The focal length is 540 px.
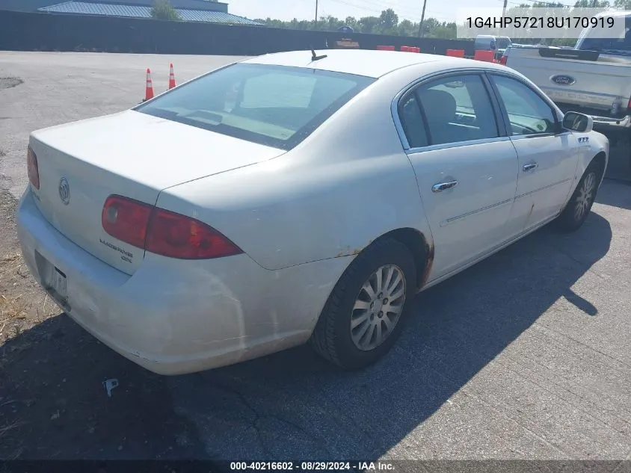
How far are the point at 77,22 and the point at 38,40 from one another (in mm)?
2095

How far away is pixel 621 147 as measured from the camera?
7.49 m

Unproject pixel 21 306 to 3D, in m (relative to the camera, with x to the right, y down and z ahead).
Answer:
(-1.85, 0.44, 3.42)

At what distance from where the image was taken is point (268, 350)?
102 inches

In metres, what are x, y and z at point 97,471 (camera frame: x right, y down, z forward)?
(-0.92, 0.99, 2.29)

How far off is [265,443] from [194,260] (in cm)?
95

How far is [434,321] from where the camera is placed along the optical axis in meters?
3.63

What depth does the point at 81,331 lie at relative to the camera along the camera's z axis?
10.6 ft

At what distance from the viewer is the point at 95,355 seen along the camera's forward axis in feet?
9.92

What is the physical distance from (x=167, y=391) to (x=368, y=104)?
1.84 metres

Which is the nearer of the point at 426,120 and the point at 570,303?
the point at 426,120

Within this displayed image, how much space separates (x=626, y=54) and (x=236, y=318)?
8.73 m

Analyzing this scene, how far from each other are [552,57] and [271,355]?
6.74 m

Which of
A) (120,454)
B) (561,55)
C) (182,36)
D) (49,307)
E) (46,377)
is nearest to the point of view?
(120,454)

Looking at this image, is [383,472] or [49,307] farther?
[49,307]

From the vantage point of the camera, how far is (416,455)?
248cm

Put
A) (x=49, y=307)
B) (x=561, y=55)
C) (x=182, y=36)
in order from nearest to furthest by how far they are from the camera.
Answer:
(x=49, y=307), (x=561, y=55), (x=182, y=36)

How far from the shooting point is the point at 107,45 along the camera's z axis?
87.4 ft

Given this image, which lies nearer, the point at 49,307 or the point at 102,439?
the point at 102,439

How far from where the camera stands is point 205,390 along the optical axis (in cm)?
283

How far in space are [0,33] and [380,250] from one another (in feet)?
85.8

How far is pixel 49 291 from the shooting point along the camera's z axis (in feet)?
9.01

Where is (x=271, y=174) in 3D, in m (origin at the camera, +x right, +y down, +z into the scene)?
(-0.20, -0.28, 2.43)
